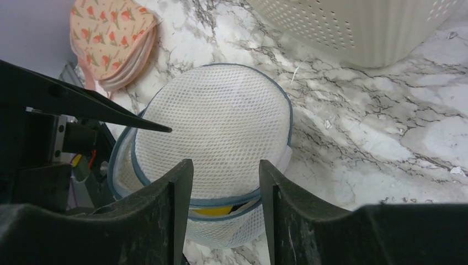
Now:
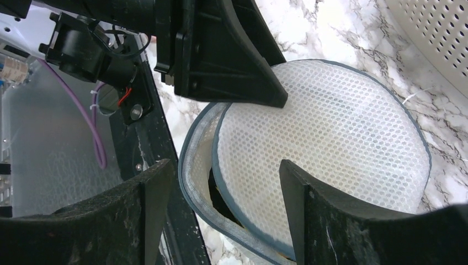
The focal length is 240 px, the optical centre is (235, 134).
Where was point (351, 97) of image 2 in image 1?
[229, 82]
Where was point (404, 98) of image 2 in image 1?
[293, 72]
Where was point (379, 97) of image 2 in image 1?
[247, 75]
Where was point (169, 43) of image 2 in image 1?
moved
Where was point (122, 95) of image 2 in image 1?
[90, 158]
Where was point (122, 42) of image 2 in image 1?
[80, 115]
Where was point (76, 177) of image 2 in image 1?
hidden
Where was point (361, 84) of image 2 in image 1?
[233, 71]
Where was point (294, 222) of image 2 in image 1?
on the gripper
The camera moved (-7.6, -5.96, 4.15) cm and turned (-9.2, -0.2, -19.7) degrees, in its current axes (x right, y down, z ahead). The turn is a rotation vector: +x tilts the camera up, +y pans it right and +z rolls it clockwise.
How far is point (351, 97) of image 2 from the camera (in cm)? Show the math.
In image 1: (229, 82)
Lens distortion: small
Corrected for the turn = (229, 82) rotated by (9.2, 0.2, 19.7) degrees = (255, 42)
Disparity in x = 255 - 351 = -96 px
Pixels from centre = 255 - 235 = 20 px
Depth = (focal length × move right - pixels from centre × move ahead) / disparity = (240 × (-7.6) - 20 × 4.15) / (-96) = (-1824 - 83) / (-96) = -1907 / (-96) = 19.9 cm
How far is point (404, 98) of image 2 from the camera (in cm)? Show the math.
In image 1: (293, 72)
Lens distortion: small
Corrected for the turn = (293, 72) rotated by (9.2, 0.2, 19.7) degrees = (322, 55)
Disparity in x = 322 - 404 = -82 px
Pixels from centre = 322 - 235 = 87 px
Depth = (focal length × move right - pixels from centre × move ahead) / disparity = (240 × (-7.6) - 87 × 4.15) / (-82) = (-1824 - 361.05) / (-82) = -2185.05 / (-82) = 26.6 cm
